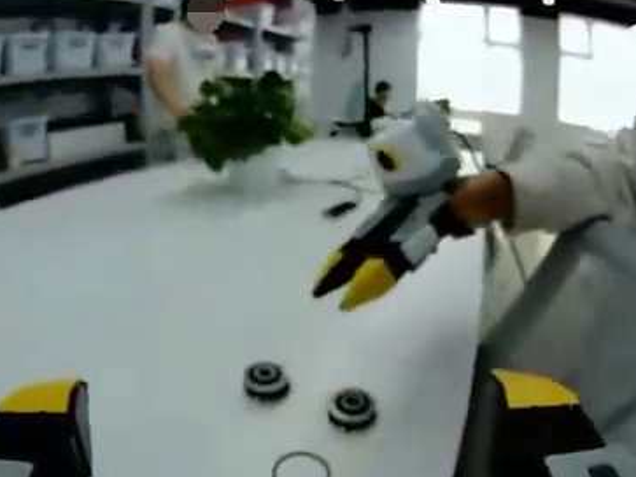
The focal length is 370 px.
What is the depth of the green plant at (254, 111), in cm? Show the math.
True span ~ 29.8 cm
Edges: (186, 135), (293, 98)
Apparent span = sqrt((293 - 186)**2 + (135 - 98)**2) = 113 px
Distance = focal length * true span / apparent span = 370 * 29.8 / 113 = 97.6 cm
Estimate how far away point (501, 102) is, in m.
4.29
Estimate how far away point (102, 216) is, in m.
0.83
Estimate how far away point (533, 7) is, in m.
3.69
